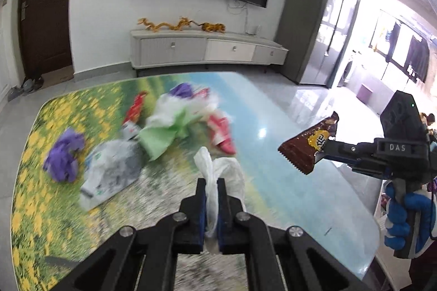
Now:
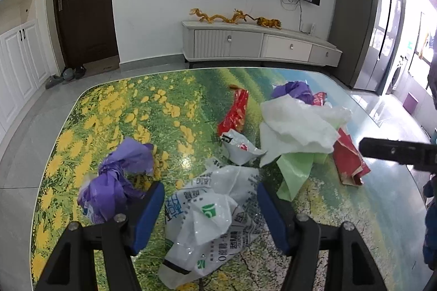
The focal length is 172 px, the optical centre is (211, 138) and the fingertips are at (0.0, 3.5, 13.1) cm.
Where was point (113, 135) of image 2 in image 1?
[64, 131]
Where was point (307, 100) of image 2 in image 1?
[186, 96]
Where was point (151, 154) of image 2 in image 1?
[83, 139]
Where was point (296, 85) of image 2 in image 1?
[178, 87]
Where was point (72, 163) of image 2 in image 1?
[39, 151]
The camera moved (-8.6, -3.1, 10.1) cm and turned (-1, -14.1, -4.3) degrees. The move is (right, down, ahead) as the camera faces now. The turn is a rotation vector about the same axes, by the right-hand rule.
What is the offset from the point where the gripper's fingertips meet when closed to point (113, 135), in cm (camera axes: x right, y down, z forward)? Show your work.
In image 1: (64, 131)
Lens distortion: too large to triangulate
Depth ≈ 18.7 cm
Right of the camera ≈ -12.0 cm
Down from the camera ≈ -0.3 cm
Offset = (right, down, depth) - fingertips = (-12.0, -0.3, 18.7) - (0.0, 3.5, 13.1) = (-12.0, -3.8, 5.6) cm
Is that point where the fingertips would close? no
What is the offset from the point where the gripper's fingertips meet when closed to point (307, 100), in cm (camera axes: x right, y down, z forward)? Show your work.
In image 1: (186, 96)
Lens distortion: too large to triangulate
Depth ≈ 19.4 cm
Right of the camera ≈ 12.5 cm
Down from the camera ≈ -4.8 cm
Offset = (right, down, depth) - fingertips = (12.5, -4.8, 19.4) - (0.0, 3.5, 13.1) = (12.5, -8.3, 6.3) cm
Is that point where the fingertips would close? no
